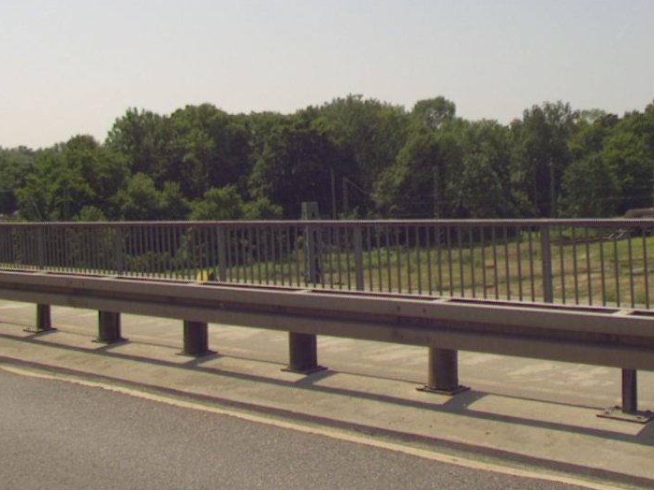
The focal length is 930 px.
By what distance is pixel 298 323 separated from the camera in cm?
707

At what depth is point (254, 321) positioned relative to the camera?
7358 millimetres

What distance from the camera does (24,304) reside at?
959cm

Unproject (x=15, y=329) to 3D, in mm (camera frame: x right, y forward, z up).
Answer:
(-3718, 11116, -969)

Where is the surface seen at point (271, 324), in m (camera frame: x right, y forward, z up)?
(-0.43, 7.24, -0.59)

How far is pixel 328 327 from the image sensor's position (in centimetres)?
682

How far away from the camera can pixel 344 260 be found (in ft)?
34.4

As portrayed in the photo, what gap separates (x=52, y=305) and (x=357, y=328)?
394cm

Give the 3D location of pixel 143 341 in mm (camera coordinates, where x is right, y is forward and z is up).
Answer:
(-1909, 9729, -969)

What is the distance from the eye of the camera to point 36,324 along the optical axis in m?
10.0

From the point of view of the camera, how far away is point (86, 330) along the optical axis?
10720 millimetres

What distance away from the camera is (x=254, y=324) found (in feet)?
24.1

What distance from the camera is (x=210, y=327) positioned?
7627 millimetres
